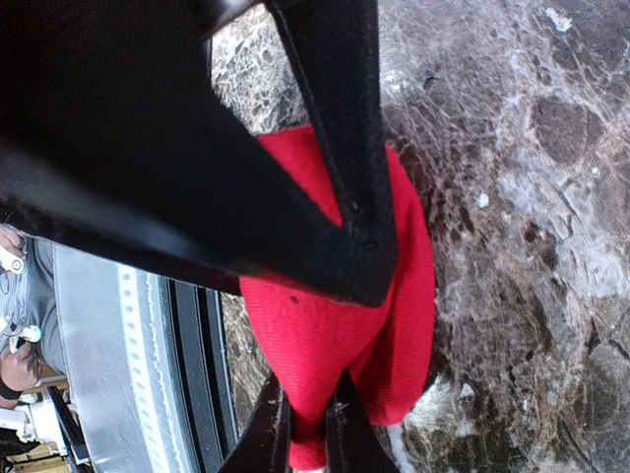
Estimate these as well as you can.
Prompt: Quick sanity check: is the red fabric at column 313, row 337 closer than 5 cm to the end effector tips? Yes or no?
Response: Yes

